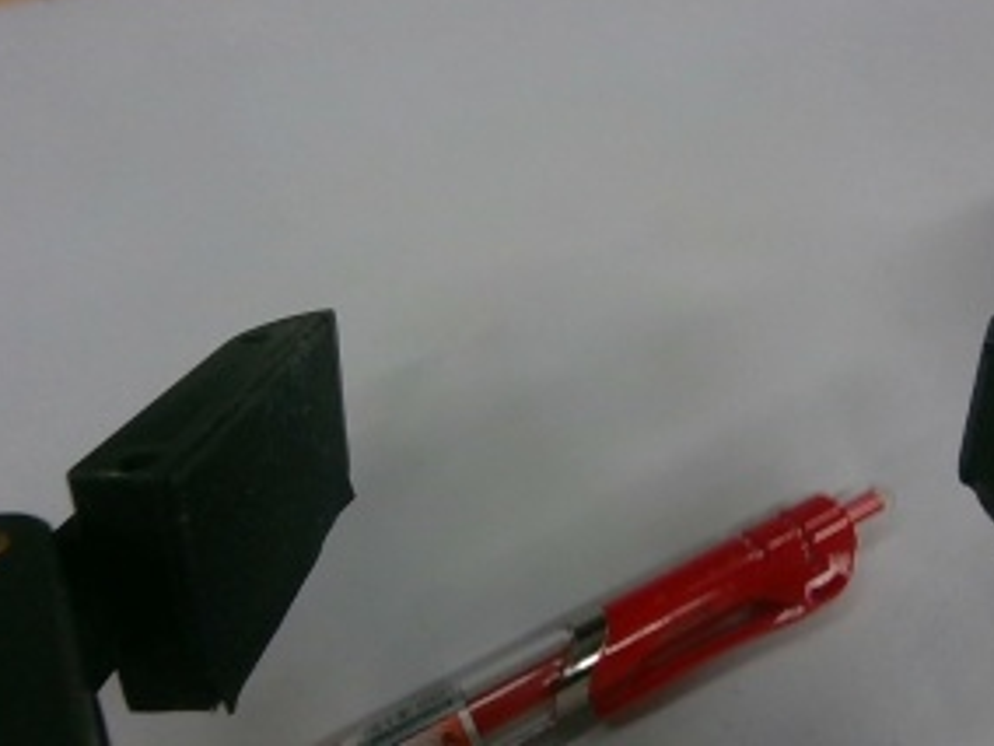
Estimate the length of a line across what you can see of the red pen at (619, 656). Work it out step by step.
True size ~ 1.5 cm
Endpoints: (595, 607), (640, 698)
Size in pixels = sqrt((640 - 595)**2 + (698 - 607)**2) = 102 px
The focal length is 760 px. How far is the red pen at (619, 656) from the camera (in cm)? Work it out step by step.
Depth = focal length * true size / size in pixels = 760 * 1.5 / 102 = 11.2 cm
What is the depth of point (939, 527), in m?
0.136
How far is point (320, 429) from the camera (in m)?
0.094
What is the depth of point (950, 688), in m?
0.121
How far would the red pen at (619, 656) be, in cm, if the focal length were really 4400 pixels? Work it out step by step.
Depth = focal length * true size / size in pixels = 4400 * 1.5 / 102 = 64.7 cm
